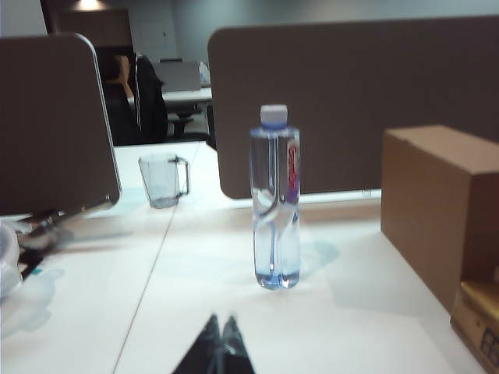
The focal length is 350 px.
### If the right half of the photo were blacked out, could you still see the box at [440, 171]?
no

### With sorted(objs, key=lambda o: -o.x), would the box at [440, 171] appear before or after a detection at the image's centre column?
before

